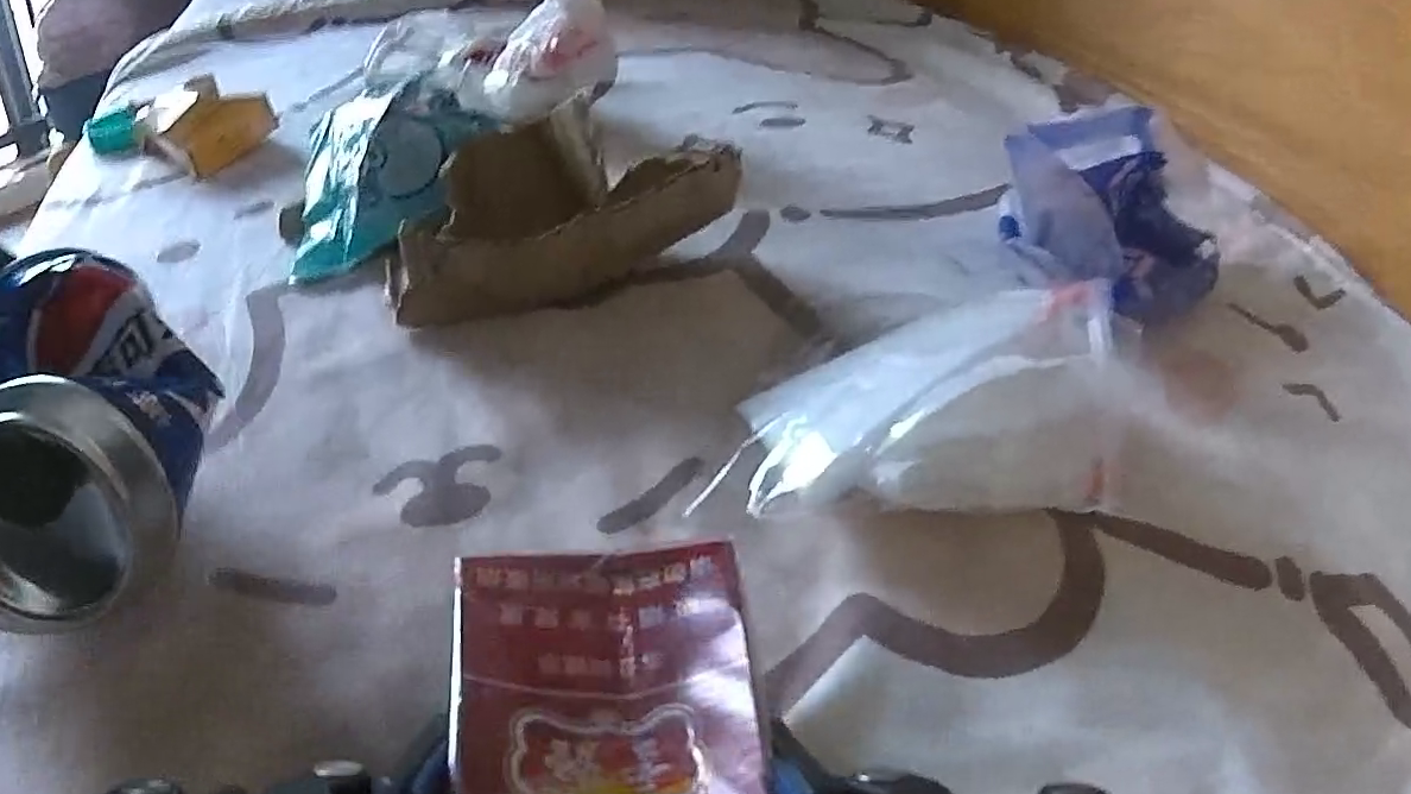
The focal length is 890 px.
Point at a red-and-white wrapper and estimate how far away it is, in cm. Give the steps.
Pixel: (606, 724)
Edge pixels: (453, 711), (754, 692)
Size in the image = sqrt((754 - 453)**2 + (711 - 692)**2) = 302 px
Physical size ~ 4.5 cm
Distance from the camera = focal length * physical size / size in the image = 890 * 4.5 / 302 = 13.3 cm
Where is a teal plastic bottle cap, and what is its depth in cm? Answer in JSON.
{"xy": [111, 134], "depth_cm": 44.8}
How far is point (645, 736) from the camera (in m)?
0.12
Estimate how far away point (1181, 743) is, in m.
0.17
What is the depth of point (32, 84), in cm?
167.6
